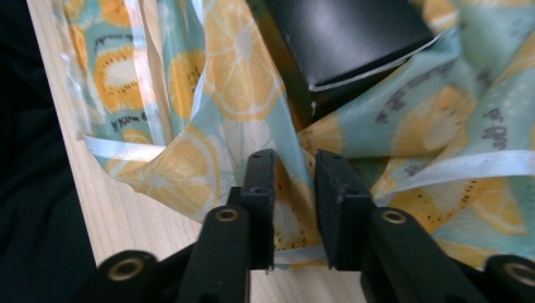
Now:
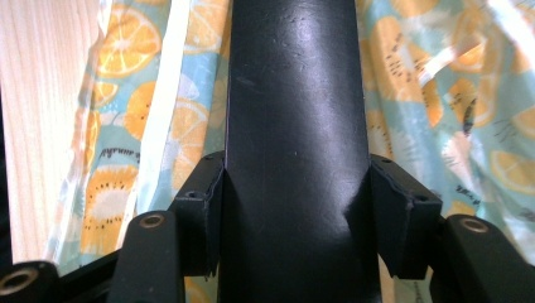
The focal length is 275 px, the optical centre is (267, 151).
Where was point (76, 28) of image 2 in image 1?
out of view
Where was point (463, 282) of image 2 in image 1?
on the gripper
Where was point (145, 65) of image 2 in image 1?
out of view
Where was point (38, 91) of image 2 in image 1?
out of view
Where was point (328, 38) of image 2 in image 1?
out of view
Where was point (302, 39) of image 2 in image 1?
out of view
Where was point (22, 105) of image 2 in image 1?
out of view
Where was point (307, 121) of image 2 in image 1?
out of view
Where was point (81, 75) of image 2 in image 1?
out of view
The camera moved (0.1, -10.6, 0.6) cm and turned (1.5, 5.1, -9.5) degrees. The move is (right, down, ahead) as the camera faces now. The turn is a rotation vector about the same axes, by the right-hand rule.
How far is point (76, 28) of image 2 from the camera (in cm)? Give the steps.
Same point in image 1: out of view, so can't triangulate
Estimated depth ≈ 18.9 cm
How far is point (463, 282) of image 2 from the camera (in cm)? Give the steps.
Same point in image 1: it moves with the camera, so can't triangulate
Estimated depth ≈ 5.3 cm
